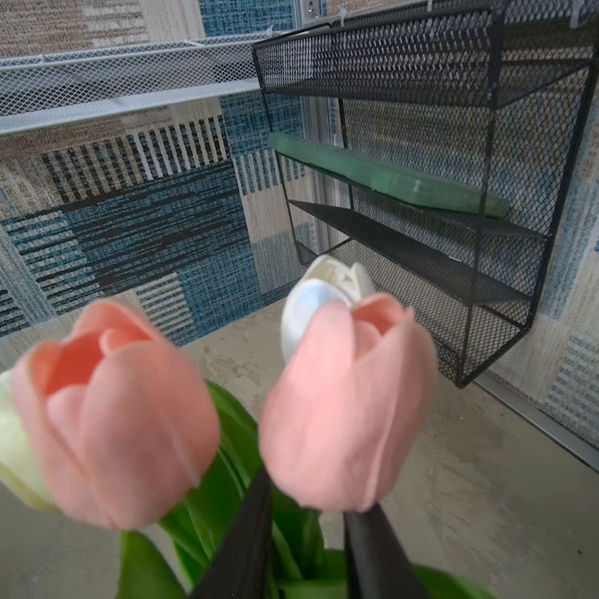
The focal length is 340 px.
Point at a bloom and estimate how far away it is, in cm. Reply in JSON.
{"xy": [66, 466], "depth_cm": 6.8}
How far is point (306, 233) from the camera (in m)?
0.674
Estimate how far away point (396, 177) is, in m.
0.280
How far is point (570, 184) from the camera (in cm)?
29.1
